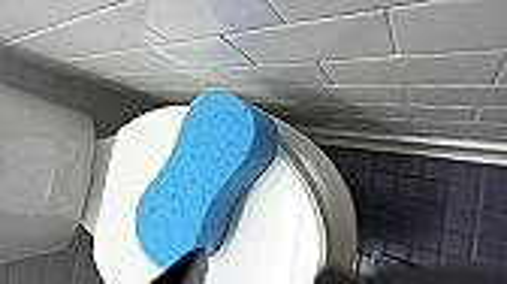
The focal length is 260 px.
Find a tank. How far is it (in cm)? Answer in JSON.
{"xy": [46, 131], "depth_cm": 57.0}
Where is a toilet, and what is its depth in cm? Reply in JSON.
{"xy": [76, 176], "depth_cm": 61.1}
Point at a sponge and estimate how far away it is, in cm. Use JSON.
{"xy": [224, 146], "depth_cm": 29.8}
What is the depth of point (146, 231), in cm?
34.2
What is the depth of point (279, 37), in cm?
25.9
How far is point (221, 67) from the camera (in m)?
0.378
